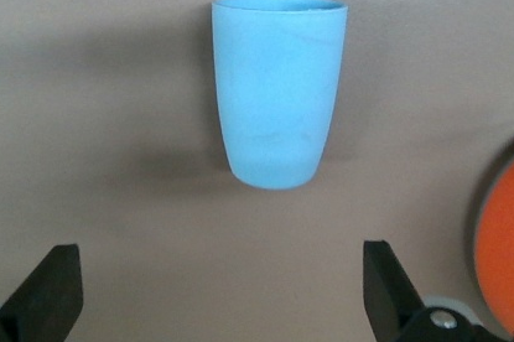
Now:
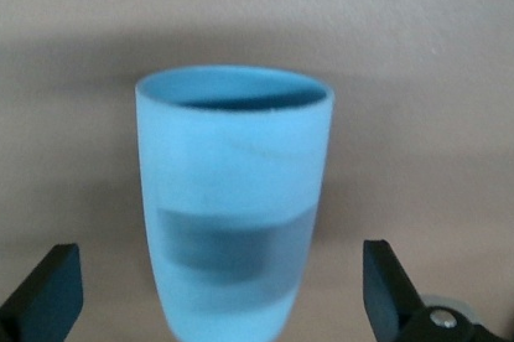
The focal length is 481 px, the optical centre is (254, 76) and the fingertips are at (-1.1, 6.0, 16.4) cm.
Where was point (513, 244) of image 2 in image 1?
[480, 125]
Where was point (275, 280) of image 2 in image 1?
[310, 129]
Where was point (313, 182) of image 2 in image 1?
[336, 63]
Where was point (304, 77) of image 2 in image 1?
[326, 0]
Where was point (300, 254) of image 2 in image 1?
[326, 113]
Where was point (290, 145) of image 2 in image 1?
[320, 34]
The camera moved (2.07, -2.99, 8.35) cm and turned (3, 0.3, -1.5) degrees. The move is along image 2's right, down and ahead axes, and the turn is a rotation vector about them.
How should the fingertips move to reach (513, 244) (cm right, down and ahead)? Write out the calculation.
Match in image 1: (480, 125)
Lens distortion: small
With the camera's turn undone = (480, 125) rotated by (-3, -0.3, 1.5) degrees = (477, 156)
Shift in y = 156 - 244 = -88 px
Pixels from centre = 156 - 76 = 80 px
Depth = (focal length * move down - pixels from centre * move ahead) / shift = (481 * (-2.99) - 80 * 8.35) / (-88) = (-1438.19 - 668) / (-88) = -2106.19 / (-88) = 23.9 cm
Right of the camera: about 13.0 cm
Down from the camera: about 8.5 cm
Offset = (right, down, depth) - fingertips = (13.0, 8.5, 23.9) - (-1.1, 6.0, 16.4) = (14.1, 2.5, 7.5) cm
Would the fingertips close on that exact spot? no
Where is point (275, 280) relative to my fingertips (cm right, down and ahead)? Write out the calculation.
Match in image 1: (310, 129)
Lens distortion: small
With the camera's turn undone = (310, 129) rotated by (-3, -0.3, 1.5) degrees = (306, 156)
Shift in y = 156 - 280 = -124 px
Pixels from centre = 156 - 76 = 80 px
Depth = (focal length * move down - pixels from centre * move ahead) / shift = (481 * (-2.99) - 80 * 8.35) / (-124) = (-1438.19 - 668) / (-124) = -2106.19 / (-124) = 17.0 cm
Right of the camera = (x - centre x) * depth / focal length = (275 - 254) * 17.0 / 481 = 0.7 cm
Down from the camera = (y - centre y) * depth / focal length = (280 - 76) * 17.0 / 481 = 7.2 cm
Offset = (right, down, depth) - fingertips = (0.7, 7.2, 17.0) - (-1.1, 6.0, 16.4) = (1.8, 1.2, 0.6) cm
Would the fingertips close on that exact spot? maybe
